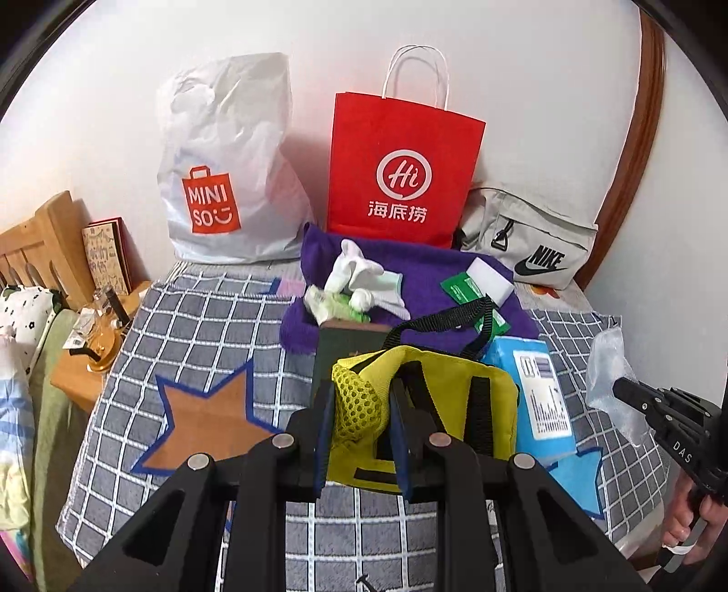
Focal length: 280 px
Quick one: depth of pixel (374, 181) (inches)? 16 in
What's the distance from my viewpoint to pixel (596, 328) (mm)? 450 mm
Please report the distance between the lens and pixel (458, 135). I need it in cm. 34 cm
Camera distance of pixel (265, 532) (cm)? 4 cm
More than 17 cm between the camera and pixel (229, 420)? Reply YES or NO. YES
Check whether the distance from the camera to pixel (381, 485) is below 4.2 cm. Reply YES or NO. NO
